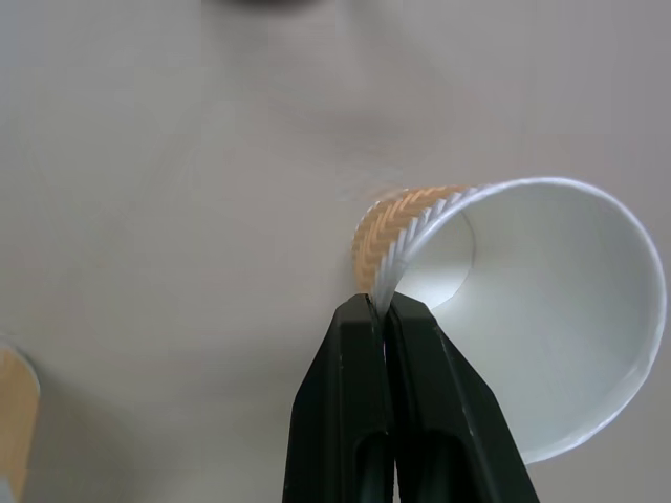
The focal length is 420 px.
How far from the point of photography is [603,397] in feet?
0.306

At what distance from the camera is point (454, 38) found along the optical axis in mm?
228

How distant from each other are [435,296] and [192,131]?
4.96 inches

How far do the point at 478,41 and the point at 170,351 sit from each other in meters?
0.240

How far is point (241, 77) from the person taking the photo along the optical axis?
0.185 m

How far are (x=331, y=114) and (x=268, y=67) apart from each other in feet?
0.126

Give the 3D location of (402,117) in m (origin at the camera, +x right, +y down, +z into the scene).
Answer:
(0.039, -0.074, 0.227)

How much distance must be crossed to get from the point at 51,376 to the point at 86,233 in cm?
6.9

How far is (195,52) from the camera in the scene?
17.4 centimetres

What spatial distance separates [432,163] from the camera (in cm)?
24.4

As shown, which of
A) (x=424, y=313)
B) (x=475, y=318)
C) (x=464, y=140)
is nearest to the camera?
(x=424, y=313)

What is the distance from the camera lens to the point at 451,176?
0.830ft

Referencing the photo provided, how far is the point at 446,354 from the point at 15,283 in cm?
18.1

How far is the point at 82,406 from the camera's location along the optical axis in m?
0.194

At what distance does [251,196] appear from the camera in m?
0.204

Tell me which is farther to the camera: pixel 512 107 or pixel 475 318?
pixel 512 107

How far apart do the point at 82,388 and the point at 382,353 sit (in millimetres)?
181

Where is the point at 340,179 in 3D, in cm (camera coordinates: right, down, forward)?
(0.5, -3.9, 22.2)

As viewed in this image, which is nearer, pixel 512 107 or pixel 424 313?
pixel 424 313

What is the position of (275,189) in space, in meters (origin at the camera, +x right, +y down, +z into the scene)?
(-0.028, -0.032, 0.209)

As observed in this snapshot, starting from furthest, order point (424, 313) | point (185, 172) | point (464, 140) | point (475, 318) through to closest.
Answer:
point (464, 140)
point (185, 172)
point (475, 318)
point (424, 313)

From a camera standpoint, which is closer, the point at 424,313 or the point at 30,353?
the point at 424,313

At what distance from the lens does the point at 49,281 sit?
175mm
